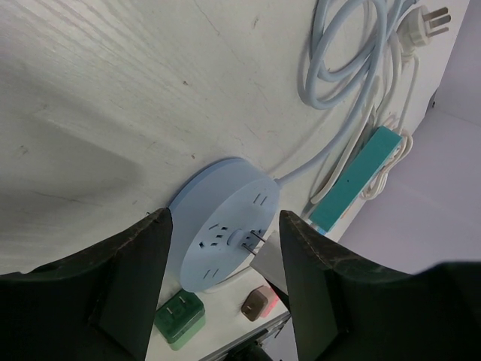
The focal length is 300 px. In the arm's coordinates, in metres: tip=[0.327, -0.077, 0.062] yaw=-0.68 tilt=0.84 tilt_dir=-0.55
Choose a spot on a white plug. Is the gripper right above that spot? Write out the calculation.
White plug: pixel (419, 25)
Where the gripper would land: (168, 175)
Error right in the picture ~ 0.258 m
Error up in the picture ~ 0.030 m
Picture right, in the arm's axes = (cos(yaw), sin(yaw)) = (cos(-0.68), sin(-0.68)) = (0.778, -0.629)
Picture up, in the arm's axes = (-sin(yaw), cos(yaw)) = (0.629, 0.778)
Move = error right * picture right + error up * picture up = 0.258 * (0.778, -0.629) + 0.030 * (0.629, 0.778) = (0.220, -0.139) m
Goal = tip + move = (0.327, -0.077) + (0.220, -0.139) = (0.547, -0.216) m
Length of the move = sqrt(0.220**2 + (-0.139)**2) = 0.260 m
Lined up (within 0.02 m)? 0.260 >= 0.02, so no
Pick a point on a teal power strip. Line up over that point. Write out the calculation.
Teal power strip: pixel (366, 165)
Where the gripper would land: (168, 175)
Error right in the picture ~ 0.263 m
Error up in the picture ~ -0.139 m, ignoring height (the point only appears above the landing spot because of the viewpoint)
Picture right, in the arm's axes = (cos(yaw), sin(yaw)) = (cos(-0.68), sin(-0.68)) = (0.778, -0.629)
Picture up, in the arm's axes = (-sin(yaw), cos(yaw)) = (0.629, 0.778)
Move = error right * picture right + error up * picture up = 0.263 * (0.778, -0.629) + (-0.139) * (0.629, 0.778) = (0.117, -0.274) m
Goal = tip + move = (0.327, -0.077) + (0.117, -0.274) = (0.444, -0.351) m
Length of the move = sqrt(0.117**2 + (-0.274)**2) = 0.298 m
Lined up already (within 0.02 m)? 0.298 >= 0.02, so no
